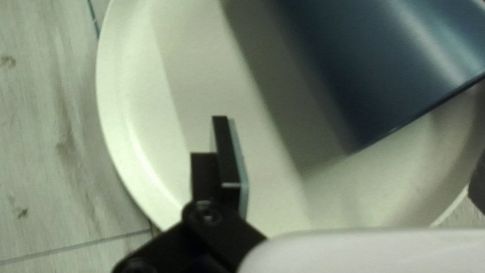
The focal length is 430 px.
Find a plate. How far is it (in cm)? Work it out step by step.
Location: (196, 60)
Edges: (101, 30), (451, 207)
Apparent size = sqrt((451 - 101)^2 + (207 - 30)^2) = 392 px
Physical size: about 25.7 cm
Distance from the camera = focal length * physical size / apparent size = 430 * 25.7 / 392 = 28.2 cm
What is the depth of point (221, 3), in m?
0.30
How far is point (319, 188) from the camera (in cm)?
27.8
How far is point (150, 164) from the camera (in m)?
0.32
